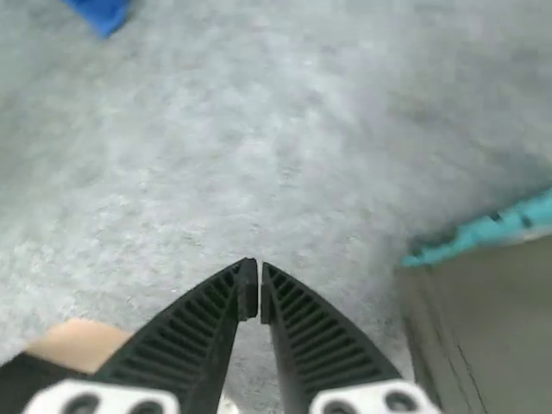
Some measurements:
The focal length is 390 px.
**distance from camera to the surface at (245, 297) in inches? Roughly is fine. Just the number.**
5

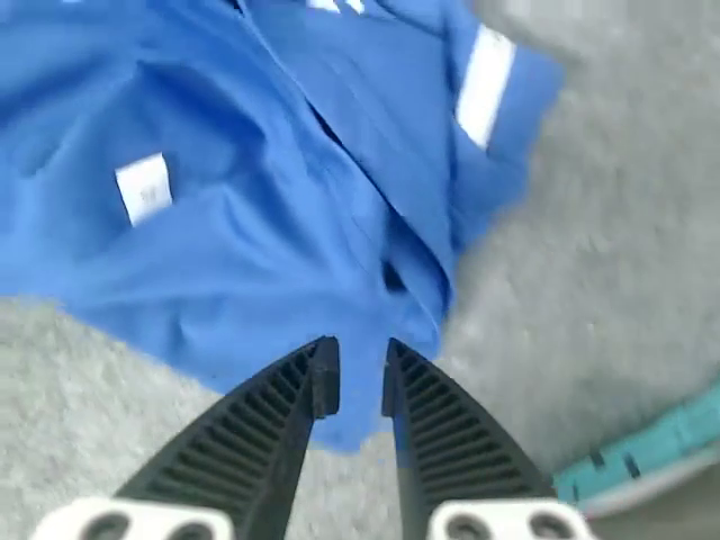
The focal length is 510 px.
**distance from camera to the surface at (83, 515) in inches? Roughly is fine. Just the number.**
3

